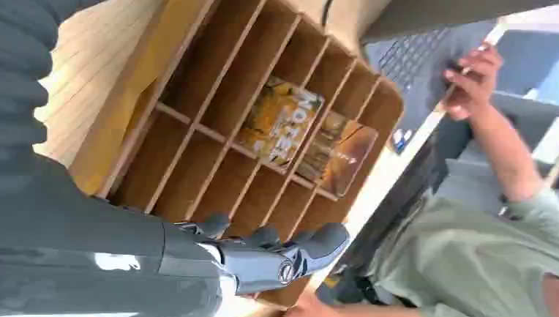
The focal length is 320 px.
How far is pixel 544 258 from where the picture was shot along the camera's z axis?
0.79m

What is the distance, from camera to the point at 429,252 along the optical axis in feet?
2.86

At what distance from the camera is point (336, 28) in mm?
344

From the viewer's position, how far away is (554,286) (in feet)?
2.43

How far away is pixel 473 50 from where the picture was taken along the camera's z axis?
0.61 metres

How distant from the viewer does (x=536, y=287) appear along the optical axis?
74.4cm

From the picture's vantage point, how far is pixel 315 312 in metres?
0.51

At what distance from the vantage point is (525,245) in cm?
80.9
